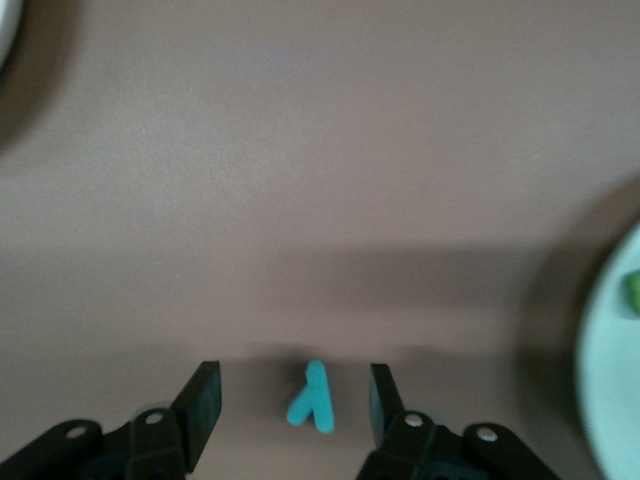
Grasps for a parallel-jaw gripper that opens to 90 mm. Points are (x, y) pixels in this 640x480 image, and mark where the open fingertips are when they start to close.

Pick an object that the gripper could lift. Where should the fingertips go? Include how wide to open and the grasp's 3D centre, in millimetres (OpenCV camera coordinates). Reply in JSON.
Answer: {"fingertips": [[272, 381], [358, 403]], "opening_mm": 45, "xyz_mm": [-3, 77, 196]}

